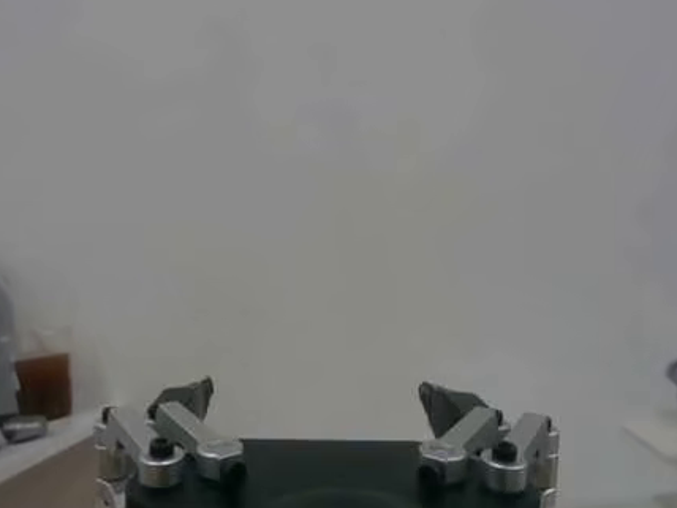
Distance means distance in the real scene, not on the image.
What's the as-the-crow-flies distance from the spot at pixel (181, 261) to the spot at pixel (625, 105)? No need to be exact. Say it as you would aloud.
six hundred twenty-eight millimetres
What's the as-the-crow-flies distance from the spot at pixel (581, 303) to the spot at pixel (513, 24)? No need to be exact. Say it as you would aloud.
three hundred seventy-six millimetres
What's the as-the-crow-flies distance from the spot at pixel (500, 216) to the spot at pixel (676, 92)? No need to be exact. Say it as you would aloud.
two hundred sixty-four millimetres
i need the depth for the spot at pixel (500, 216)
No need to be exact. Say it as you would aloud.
seven hundred one millimetres
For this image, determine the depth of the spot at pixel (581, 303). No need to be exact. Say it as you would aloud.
six hundred eighty-nine millimetres
